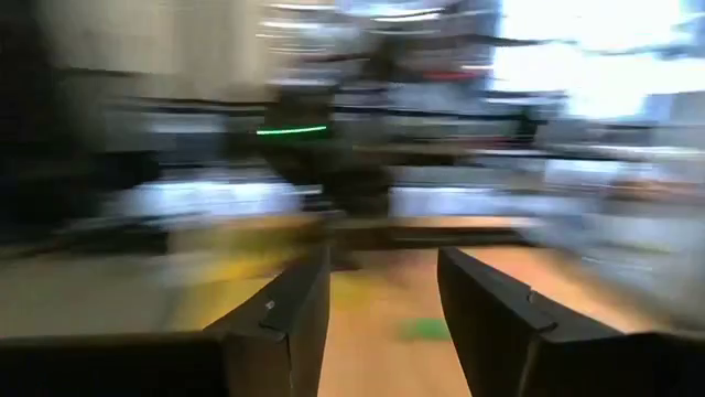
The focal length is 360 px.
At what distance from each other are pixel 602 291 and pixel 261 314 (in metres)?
0.778

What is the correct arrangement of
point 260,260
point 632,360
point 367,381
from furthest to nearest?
point 260,260, point 367,381, point 632,360

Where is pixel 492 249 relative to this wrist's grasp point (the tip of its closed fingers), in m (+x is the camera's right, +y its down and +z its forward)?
(0.289, 0.096, 0.696)

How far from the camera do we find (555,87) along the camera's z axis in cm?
254.6

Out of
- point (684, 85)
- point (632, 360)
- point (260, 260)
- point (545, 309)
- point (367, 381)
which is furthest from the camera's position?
point (684, 85)

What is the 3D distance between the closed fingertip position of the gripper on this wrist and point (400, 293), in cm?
52.6

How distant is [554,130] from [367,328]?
255.9cm

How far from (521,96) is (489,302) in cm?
283.7

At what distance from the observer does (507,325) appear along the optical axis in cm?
6.8

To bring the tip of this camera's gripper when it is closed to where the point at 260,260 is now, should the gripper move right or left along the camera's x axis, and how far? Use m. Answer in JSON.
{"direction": "left", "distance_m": 0.201}

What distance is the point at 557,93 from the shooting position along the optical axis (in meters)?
2.541

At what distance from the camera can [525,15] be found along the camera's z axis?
2.506 m

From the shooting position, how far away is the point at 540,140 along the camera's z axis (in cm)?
257.6

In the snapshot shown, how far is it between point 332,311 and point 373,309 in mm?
67

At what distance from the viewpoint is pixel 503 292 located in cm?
7.5

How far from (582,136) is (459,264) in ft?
9.597

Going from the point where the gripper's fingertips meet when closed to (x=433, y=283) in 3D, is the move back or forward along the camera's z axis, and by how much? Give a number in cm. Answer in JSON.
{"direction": "forward", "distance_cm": 54.2}

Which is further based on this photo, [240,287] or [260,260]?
[260,260]

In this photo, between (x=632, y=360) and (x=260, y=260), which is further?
(x=260, y=260)

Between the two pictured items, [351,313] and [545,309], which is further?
[351,313]

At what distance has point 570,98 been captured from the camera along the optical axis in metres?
2.531

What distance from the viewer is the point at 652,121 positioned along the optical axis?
7.818 feet

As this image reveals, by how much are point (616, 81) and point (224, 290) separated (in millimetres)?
2908

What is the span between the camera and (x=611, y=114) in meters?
2.473

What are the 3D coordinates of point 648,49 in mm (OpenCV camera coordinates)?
(1941, -1010, 2386)

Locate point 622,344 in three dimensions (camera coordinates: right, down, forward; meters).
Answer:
(0.032, 0.018, 0.043)

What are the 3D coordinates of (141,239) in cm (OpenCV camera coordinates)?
(-43.0, 8.0, 69.9)
